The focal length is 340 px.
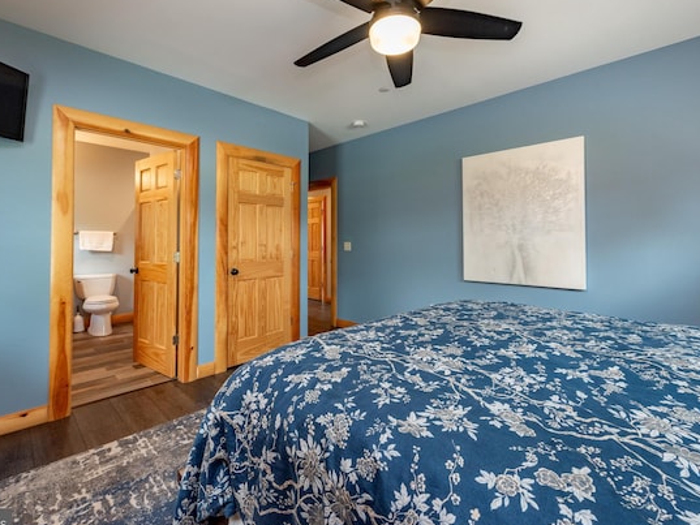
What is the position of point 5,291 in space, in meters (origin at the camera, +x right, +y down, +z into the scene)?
(-2.07, 0.17, 1.95)

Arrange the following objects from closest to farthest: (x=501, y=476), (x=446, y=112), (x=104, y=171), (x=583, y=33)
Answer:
(x=501, y=476) < (x=583, y=33) < (x=446, y=112) < (x=104, y=171)

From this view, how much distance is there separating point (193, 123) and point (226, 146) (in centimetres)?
31

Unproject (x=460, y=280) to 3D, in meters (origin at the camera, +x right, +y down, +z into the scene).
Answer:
(1.09, 0.18, 3.39)

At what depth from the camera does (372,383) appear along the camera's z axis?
35.6 inches

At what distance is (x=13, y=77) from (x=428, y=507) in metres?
2.81

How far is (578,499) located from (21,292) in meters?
2.80

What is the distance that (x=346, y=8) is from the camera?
1860mm

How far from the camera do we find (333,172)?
458 cm

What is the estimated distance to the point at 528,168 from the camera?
115 inches

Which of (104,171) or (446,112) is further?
(104,171)

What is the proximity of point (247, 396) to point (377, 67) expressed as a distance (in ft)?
8.01

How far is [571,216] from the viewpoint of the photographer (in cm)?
273

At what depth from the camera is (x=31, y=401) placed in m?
2.04

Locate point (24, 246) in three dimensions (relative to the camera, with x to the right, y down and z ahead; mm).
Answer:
(-2010, -97, 1998)

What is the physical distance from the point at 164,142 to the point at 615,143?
11.3 feet

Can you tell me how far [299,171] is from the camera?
3518 millimetres

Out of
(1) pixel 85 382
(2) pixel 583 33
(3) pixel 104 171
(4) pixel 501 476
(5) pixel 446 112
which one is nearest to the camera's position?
(4) pixel 501 476

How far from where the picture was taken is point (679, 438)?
70 centimetres

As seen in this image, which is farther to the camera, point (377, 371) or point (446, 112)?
point (446, 112)

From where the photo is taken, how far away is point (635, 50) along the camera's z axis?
239 cm

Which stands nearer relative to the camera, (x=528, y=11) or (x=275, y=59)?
(x=528, y=11)

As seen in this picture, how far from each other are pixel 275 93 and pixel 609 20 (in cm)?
235
